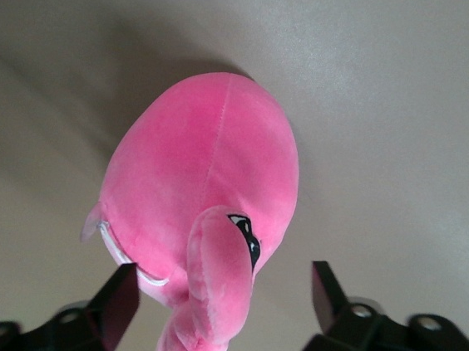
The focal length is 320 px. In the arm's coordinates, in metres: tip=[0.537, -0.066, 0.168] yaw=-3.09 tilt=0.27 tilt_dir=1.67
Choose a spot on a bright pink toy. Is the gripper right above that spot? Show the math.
Bright pink toy: at (195, 206)
Going straight down, the gripper lands at: (225, 270)
Error right in the picture ≈ -0.016 m
Error up in the picture ≈ 0.024 m
Picture right, in the arm's axes = (cos(yaw), sin(yaw)) = (cos(-3.09), sin(-3.09)) = (-0.999, -0.052)
Picture up, in the arm's axes = (-sin(yaw), cos(yaw)) = (0.052, -0.999)
Move = error right · picture right + error up · picture up = -0.016 · (-0.999, -0.052) + 0.024 · (0.052, -0.999) = (0.017, -0.023) m
New position = tip + move = (0.537, -0.066) + (0.017, -0.023) = (0.554, -0.089) m
Length of the move = √(0.017² + (-0.023)²) = 0.029 m
Lined up (within 0.02 m)? 0.029 ≥ 0.02, so no
